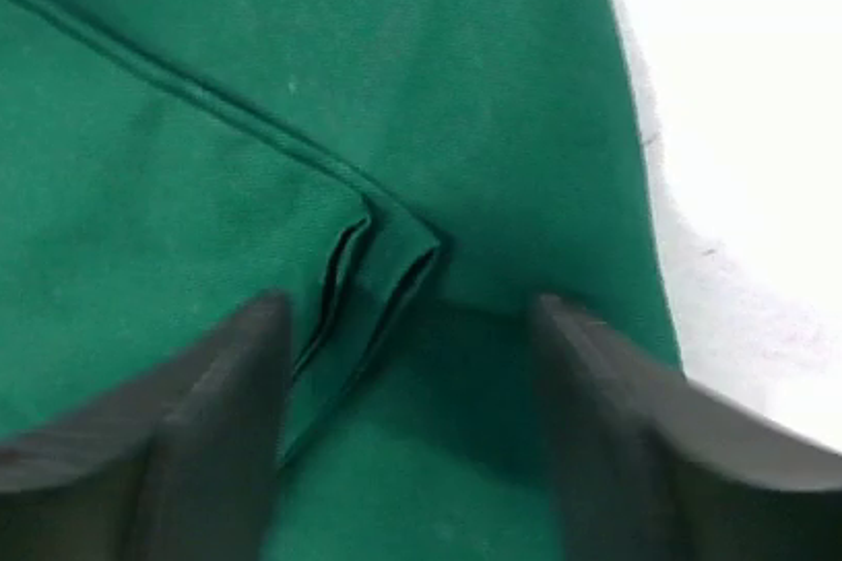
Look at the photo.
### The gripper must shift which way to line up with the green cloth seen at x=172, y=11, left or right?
left

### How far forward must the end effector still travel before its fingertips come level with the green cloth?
2.7 in

